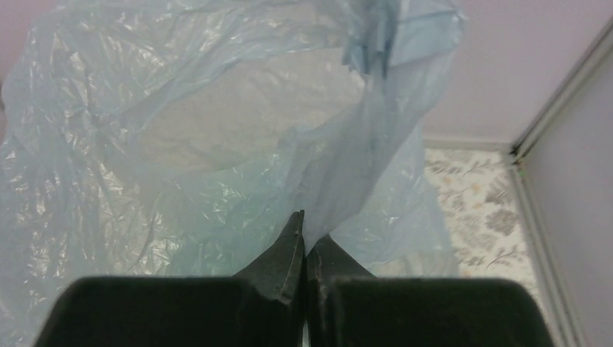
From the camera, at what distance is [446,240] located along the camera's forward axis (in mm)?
620

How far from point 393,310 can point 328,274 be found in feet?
0.16

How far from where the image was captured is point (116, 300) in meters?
0.03

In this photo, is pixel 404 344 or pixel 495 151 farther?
pixel 495 151

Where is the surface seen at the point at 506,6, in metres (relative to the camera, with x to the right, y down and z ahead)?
(0.312, -0.260, 0.519)

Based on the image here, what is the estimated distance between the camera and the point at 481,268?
1.940 feet

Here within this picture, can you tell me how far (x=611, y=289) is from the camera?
1.684ft

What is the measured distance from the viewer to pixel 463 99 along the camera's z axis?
2.213 feet

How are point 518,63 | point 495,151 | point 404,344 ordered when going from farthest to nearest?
1. point 495,151
2. point 518,63
3. point 404,344

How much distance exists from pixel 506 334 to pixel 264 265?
0.07 meters

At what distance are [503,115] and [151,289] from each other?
0.80 meters

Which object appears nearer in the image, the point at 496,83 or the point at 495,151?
the point at 496,83

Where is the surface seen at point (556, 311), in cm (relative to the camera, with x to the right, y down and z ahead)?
(41.1, 22.7, 54.1)

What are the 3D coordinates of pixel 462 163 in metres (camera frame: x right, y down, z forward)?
(0.339, -0.022, 0.727)

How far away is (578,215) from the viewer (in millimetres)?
590

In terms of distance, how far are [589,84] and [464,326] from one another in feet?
2.46

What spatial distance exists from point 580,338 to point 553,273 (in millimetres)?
104

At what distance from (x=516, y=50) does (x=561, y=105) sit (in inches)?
6.42

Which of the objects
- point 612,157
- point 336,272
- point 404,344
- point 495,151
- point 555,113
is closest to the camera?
point 404,344

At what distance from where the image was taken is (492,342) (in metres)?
0.03

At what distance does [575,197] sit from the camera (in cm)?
60.1

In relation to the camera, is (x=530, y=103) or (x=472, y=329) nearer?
(x=472, y=329)

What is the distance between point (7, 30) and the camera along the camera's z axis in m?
0.63
